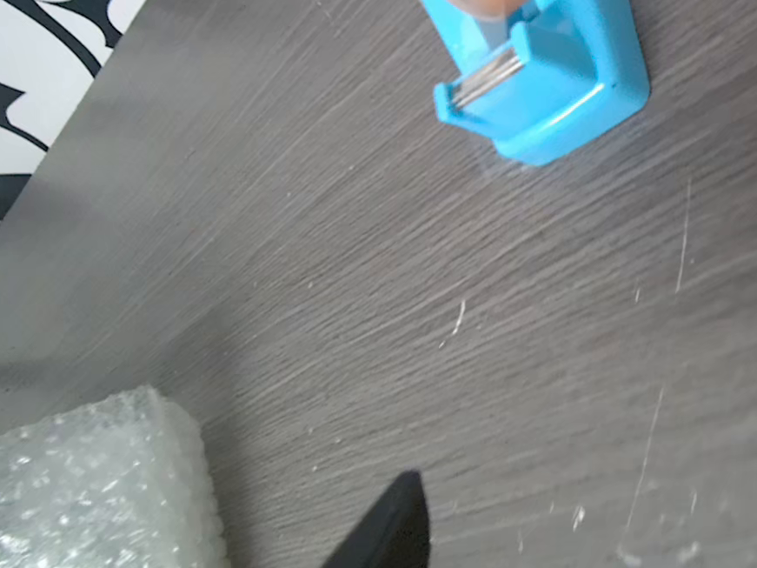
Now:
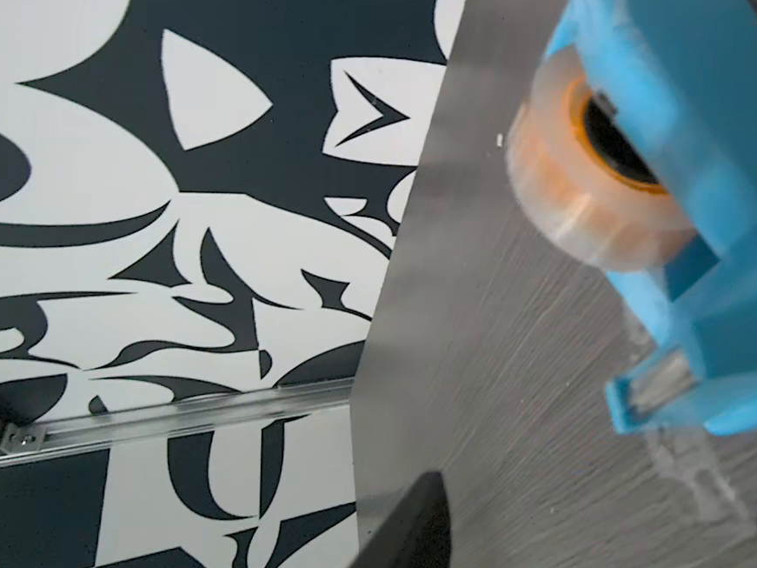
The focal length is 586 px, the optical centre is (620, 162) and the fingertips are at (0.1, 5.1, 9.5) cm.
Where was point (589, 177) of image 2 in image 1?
out of view
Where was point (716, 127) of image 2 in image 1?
out of view
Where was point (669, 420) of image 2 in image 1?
[481, 123]
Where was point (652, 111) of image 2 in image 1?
out of view
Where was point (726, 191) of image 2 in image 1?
out of view
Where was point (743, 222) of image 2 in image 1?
out of view
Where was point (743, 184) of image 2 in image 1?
out of view
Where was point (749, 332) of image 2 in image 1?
[558, 48]
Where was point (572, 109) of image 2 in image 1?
out of view
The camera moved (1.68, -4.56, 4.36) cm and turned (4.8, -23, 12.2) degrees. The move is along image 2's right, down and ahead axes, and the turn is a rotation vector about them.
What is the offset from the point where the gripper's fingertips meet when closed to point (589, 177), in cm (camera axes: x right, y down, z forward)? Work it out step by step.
In image 1: out of view, so can't triangulate
Depth ≈ 12.3 cm
Right of the camera = (x − centre x) × depth ÷ focal length = (589 − 620) × 12.3 ÷ 586 = -0.7 cm
Down from the camera = (y − centre y) × depth ÷ focal length = (177 − 162) × 12.3 ÷ 586 = 0.3 cm
Offset = (right, down, depth) − fingertips = (-0.7, 0.3, 12.3) − (0.1, 5.1, 9.5) = (-0.8, -4.8, 2.8) cm
Would the fingertips close on that exact spot? no
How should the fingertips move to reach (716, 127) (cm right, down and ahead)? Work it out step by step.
In image 1: out of view, so can't triangulate
Depth ≈ 11.8 cm
Right of the camera = (x − centre x) × depth ÷ focal length = (716 − 620) × 11.8 ÷ 586 = 1.9 cm
Down from the camera = (y − centre y) × depth ÷ focal length = (127 − 162) × 11.8 ÷ 586 = -0.7 cm
Offset = (right, down, depth) − fingertips = (1.9, -0.7, 11.8) − (0.1, 5.1, 9.5) = (1.8, -5.8, 2.3) cm
Would the fingertips close on that exact spot? no
